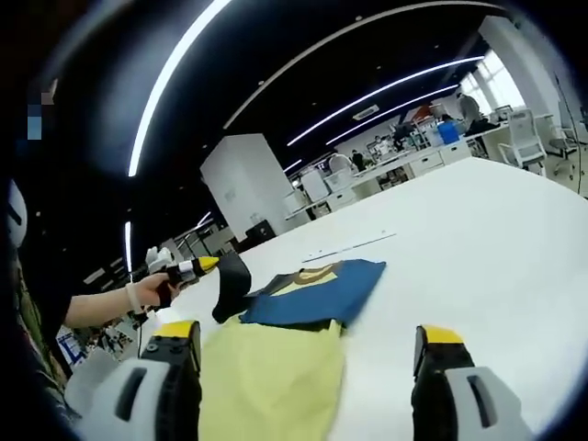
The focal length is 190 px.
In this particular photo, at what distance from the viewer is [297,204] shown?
8.972 feet

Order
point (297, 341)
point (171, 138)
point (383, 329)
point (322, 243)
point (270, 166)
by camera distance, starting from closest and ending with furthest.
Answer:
point (383, 329), point (297, 341), point (322, 243), point (171, 138), point (270, 166)

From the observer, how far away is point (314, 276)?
430 mm

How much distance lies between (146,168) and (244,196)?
1907mm

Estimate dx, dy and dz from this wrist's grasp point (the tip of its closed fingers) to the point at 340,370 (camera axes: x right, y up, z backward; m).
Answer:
(0.025, -0.086, -0.037)

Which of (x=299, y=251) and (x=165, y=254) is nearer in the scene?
(x=165, y=254)

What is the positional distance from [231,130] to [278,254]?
10.118 ft

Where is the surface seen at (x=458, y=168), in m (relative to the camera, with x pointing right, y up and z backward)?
(0.639, 0.280, -0.585)

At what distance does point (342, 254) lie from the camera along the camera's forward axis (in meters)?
0.483

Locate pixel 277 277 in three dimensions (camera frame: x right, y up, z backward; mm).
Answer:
(-74, -114, -513)

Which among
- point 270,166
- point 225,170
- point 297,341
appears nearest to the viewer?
point 297,341

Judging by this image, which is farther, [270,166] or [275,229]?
[270,166]

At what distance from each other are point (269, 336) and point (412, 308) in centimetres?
22.3

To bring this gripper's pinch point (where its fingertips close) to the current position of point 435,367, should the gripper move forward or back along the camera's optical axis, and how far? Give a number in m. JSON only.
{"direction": "back", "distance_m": 0.074}

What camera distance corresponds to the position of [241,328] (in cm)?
35.6

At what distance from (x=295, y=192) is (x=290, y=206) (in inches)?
8.56

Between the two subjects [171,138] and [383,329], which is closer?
[383,329]

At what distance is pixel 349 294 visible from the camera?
28.8 centimetres

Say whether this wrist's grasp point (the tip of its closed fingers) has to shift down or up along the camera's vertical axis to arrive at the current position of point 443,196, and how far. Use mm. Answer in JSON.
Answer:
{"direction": "up", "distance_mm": 168}

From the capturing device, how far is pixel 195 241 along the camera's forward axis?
17.747 ft

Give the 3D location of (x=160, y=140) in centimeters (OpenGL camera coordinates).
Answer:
(-217.7, 143.7, -203.3)

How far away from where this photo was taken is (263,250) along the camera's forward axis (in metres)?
1.148

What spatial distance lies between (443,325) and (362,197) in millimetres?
2506

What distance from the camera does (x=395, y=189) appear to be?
0.850 metres

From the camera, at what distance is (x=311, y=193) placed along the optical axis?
2592 mm

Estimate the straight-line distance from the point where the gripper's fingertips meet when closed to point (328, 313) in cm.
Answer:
14.2

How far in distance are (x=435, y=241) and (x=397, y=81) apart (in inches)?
200.80
